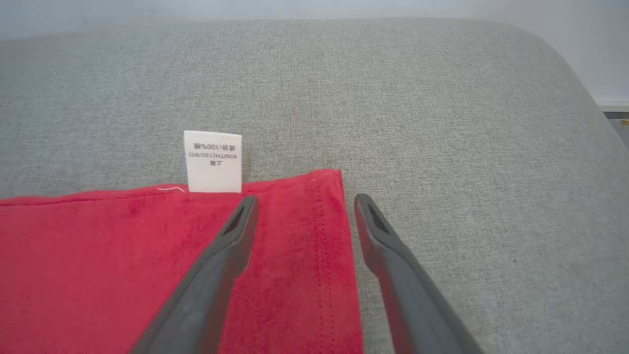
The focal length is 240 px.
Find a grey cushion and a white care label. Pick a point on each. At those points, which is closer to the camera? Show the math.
Grey cushion: at (440, 106), depth ≈ 17.4 cm
White care label: at (213, 149), depth ≈ 11.3 cm
Depths: 11.3 < 17.4
Closer to the camera: white care label
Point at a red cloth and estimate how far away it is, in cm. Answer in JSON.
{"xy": [101, 247], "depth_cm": 12.3}
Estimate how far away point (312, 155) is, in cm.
14.8
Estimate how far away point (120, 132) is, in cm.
15.1
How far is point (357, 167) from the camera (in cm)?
14.7
